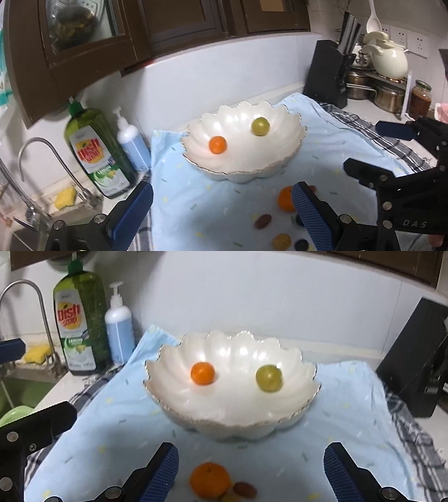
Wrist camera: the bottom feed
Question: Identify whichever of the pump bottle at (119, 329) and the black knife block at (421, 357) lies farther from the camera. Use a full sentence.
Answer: For the pump bottle at (119, 329) versus the black knife block at (421, 357), the deeper object is the pump bottle.

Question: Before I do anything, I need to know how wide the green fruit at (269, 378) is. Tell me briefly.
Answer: Width-wise, the green fruit at (269, 378) comes in at 4.7cm.

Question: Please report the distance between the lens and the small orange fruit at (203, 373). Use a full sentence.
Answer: In this image, the depth of the small orange fruit at (203, 373) is roughly 41.6cm.

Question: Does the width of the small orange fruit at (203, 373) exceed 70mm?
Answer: no

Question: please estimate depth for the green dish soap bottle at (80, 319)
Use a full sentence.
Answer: Along the camera's viewing axis, the green dish soap bottle at (80, 319) is 36.1cm out.

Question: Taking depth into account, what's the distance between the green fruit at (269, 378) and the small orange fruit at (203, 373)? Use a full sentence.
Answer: The direct distance between the green fruit at (269, 378) and the small orange fruit at (203, 373) works out to 11.8cm.

